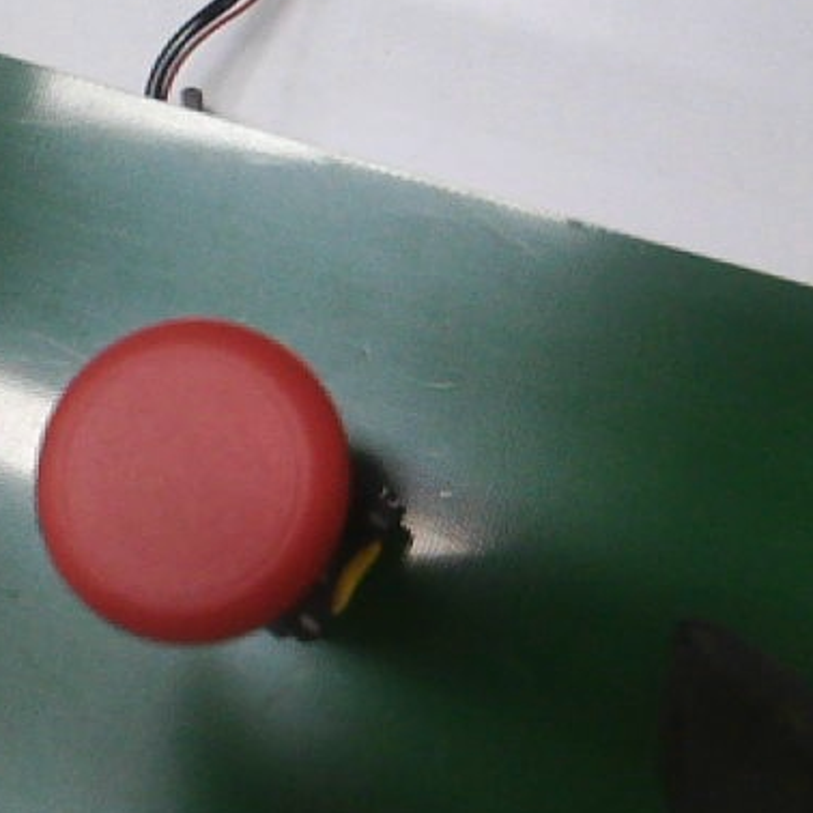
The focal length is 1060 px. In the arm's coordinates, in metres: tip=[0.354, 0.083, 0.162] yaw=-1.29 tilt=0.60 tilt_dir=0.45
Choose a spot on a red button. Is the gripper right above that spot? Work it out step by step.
Red button: at (192, 467)
Where the gripper would land: (381, 695)
Error right in the picture: about -0.011 m
Error up in the picture: about 0.025 m
Picture right, in the arm's axes = (cos(yaw), sin(yaw)) = (cos(-1.29), sin(-1.29)) = (0.277, -0.961)
Picture up, in the arm's axes = (-sin(yaw), cos(yaw)) = (0.961, 0.277)
Move = error right * picture right + error up * picture up = -0.011 * (0.277, -0.961) + 0.025 * (0.961, 0.277) = (0.021, 0.017) m
Target = tip + move = (0.354, 0.083) + (0.021, 0.017) = (0.375, 0.100) m
Length of the move = sqrt(0.021^2 + 0.017^2) = 0.027 m
Lined up (within 0.02 m)? 0.027 >= 0.02, so no
